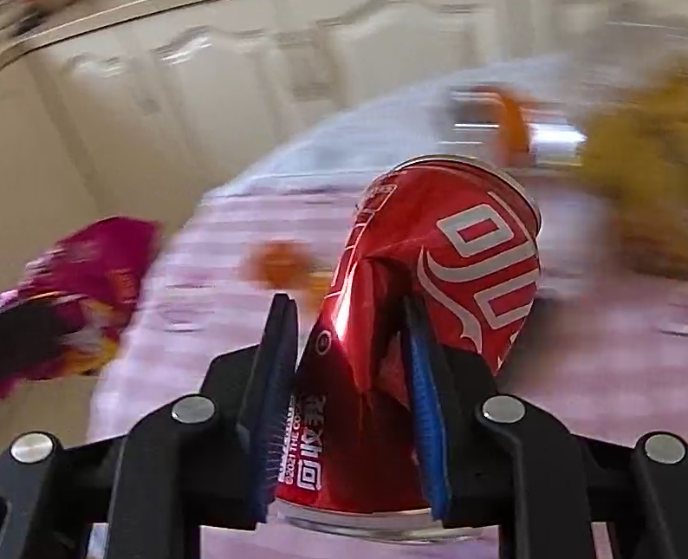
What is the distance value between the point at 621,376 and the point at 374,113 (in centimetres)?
32.3

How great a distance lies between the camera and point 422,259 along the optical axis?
0.118m

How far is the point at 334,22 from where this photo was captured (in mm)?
840

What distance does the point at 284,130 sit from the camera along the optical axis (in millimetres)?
1058

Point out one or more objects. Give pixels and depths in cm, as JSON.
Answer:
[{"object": "crushed red soda can", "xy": [432, 301], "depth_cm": 11.7}, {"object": "yellow snack bag", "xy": [658, 171], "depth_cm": 20.7}]

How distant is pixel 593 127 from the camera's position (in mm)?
217

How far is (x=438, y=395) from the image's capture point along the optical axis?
0.087 m

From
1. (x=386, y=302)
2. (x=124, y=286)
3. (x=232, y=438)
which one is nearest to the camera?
(x=232, y=438)

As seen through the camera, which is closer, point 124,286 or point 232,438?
point 232,438

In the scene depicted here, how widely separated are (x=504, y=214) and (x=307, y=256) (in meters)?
0.216

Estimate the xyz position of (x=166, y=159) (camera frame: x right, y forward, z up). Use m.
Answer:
(-0.444, 1.258, 0.289)

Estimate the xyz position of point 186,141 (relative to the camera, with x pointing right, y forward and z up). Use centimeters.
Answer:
(-37.1, 118.6, 31.4)

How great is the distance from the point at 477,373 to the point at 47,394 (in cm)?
149.7

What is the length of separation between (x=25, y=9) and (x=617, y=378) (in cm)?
194.5

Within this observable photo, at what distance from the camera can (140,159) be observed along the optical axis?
1.298 metres

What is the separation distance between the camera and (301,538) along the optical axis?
0.673 ft

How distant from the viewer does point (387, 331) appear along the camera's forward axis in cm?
11.2

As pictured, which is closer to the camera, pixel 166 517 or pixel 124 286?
pixel 166 517
